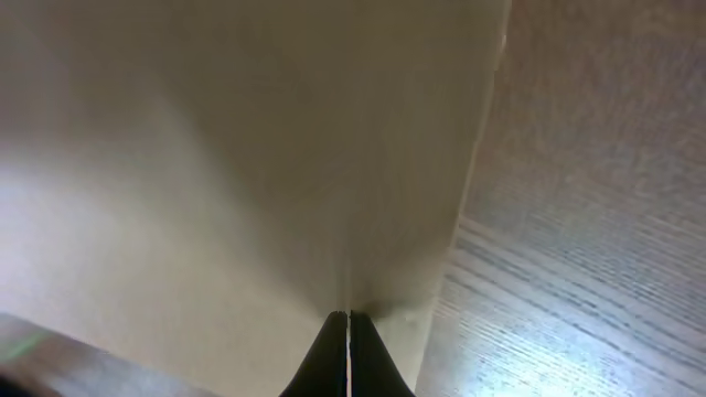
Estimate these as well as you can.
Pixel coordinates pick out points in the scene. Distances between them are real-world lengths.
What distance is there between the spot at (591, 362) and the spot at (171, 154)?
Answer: ~0.266 m
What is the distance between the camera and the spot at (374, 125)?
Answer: ~0.183 m
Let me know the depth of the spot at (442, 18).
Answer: ~0.163 m
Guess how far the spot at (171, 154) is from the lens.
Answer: ~0.222 m
